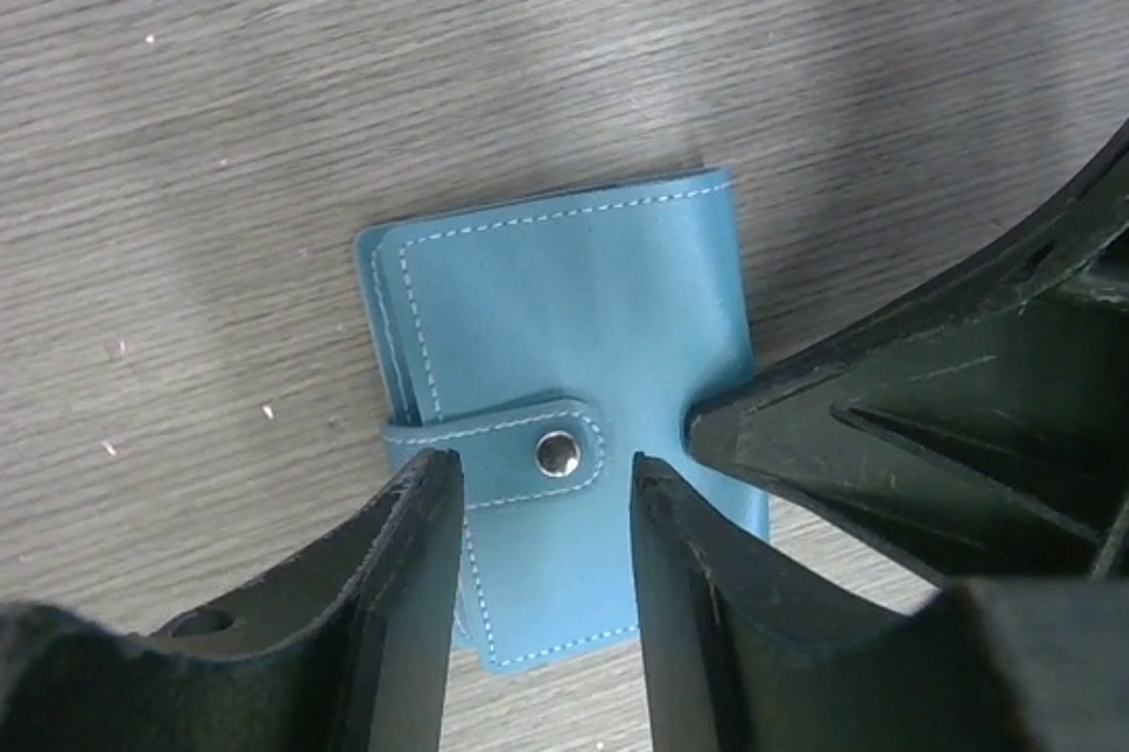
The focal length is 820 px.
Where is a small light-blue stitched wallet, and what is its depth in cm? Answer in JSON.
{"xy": [581, 315], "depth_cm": 16.7}
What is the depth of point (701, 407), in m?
0.174
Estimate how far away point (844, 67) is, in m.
0.180
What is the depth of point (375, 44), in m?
0.163
